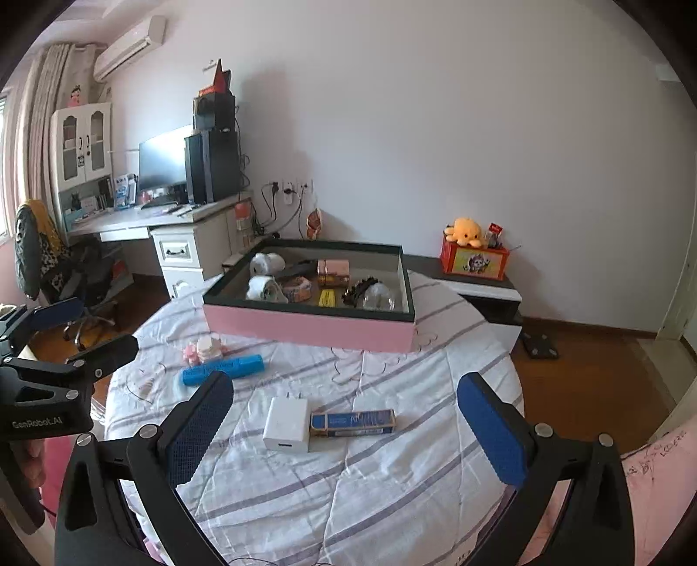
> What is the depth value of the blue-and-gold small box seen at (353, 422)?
roughly 22.7 cm
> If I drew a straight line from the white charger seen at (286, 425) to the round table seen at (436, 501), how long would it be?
roughly 14.6 cm
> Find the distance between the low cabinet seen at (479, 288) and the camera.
roughly 114.0 cm
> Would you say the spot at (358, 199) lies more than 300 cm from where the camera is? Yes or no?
no
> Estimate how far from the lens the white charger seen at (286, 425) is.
roughly 21.6 cm
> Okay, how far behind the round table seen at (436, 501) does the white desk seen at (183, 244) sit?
roughly 86.3 cm
